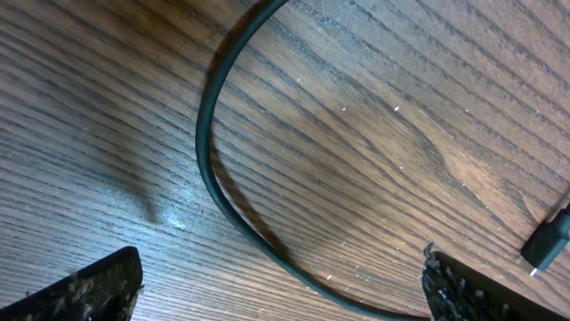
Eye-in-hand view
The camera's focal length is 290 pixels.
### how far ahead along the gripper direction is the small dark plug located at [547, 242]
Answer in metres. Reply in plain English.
Along the gripper's pointing direction, the small dark plug located at [547, 242] lies ahead of the fingertips by 0.045 metres.

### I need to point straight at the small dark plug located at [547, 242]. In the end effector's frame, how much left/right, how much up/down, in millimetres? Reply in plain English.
To line the gripper up with the small dark plug located at [547, 242] in its own frame, it should move 136 millimetres right and 31 millimetres down.

